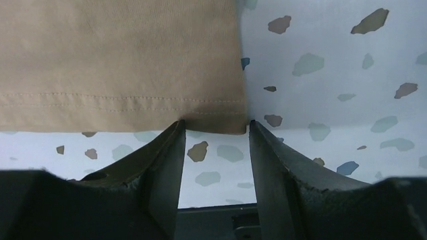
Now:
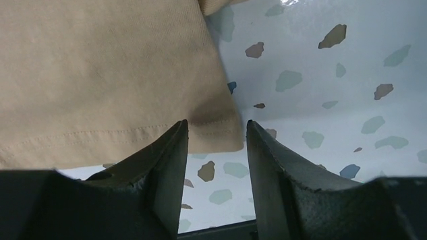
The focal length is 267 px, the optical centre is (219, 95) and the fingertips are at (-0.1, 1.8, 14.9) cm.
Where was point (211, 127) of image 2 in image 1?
[214, 106]
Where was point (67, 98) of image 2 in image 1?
[48, 51]
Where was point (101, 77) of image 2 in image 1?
[93, 32]
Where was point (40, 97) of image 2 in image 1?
[14, 45]
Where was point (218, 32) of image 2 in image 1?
out of view
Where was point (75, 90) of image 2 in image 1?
[59, 42]
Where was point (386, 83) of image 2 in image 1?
[411, 83]
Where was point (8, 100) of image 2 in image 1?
out of view
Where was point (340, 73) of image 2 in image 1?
[367, 64]
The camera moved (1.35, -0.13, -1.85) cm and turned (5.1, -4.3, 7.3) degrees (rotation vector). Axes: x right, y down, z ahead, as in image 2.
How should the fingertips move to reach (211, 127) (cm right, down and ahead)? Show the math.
Same point in image 1: (214, 106)
Lens distortion: small
Without the rotation = (214, 106) rotated by (-5.1, 4.3, -7.3) degrees = (237, 129)
Shift in x = 237 - 211 = 26 px
Pixels from centre = 237 - 219 = 18 px
Depth = (focal length * move right - pixels from centre * move ahead) / shift = (267 * 1.35 - 18 * (-1.85)) / 26 = (360.45 - (-33.3)) / 26 = 393.75 / 26 = 15.1 cm
Right of the camera = (x - centre x) * depth / focal length = (211 - 219) * 15.1 / 267 = -0.5 cm
Down from the camera = (y - centre y) * depth / focal length = (127 - 95) * 15.1 / 267 = 1.8 cm
From the fingertips = (right, down, depth) - fingertips = (-0.5, 1.8, 15.1) - (-0.1, 1.8, 14.9) = (-0.4, 0.0, 0.2) cm
Between the fingers? yes
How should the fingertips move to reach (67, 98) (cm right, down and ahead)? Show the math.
Same point in image 1: (48, 51)
Lens distortion: small
Without the rotation = (48, 51) rotated by (-5.1, 4.3, -7.3) degrees = (74, 96)
Shift in x = 74 - 67 = 7 px, too small to triangulate
Estimated depth ~ 14.4 cm
Right of the camera = (x - centre x) * depth / focal length = (67 - 219) * 14.4 / 267 = -8.2 cm
Down from the camera = (y - centre y) * depth / focal length = (98 - 95) * 14.4 / 267 = 0.2 cm
From the fingertips = (right, down, depth) - fingertips = (-8.2, 0.2, 14.4) - (-0.1, 1.8, 14.9) = (-8.1, -1.6, -0.5) cm
Between the fingers? no
